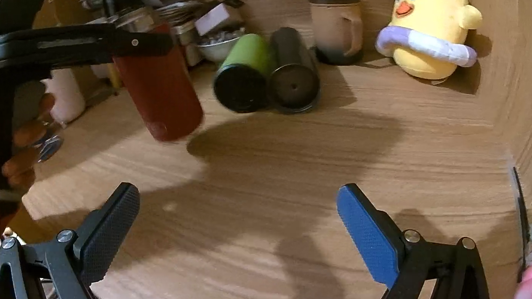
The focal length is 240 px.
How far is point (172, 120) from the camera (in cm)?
20.8
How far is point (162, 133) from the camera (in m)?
0.215
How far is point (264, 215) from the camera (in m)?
0.169
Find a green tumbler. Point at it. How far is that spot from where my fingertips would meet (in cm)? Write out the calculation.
Where the fingertips would meet: at (240, 185), depth ≈ 12.9 cm
Green tumbler: at (240, 81), depth ≈ 27.7 cm
Forward = object depth − fingertip depth = 27.7 − 12.9 = 14.8 cm
Right of the fingertips ≈ 0.1 cm
Down from the fingertips ≈ -8.3 cm
Total distance = √(forward² + right² + down²) = √(14.8² + 0.1² + (-8.3)²) = 17.0 cm
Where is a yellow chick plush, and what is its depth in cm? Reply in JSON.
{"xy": [412, 35], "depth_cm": 22.0}
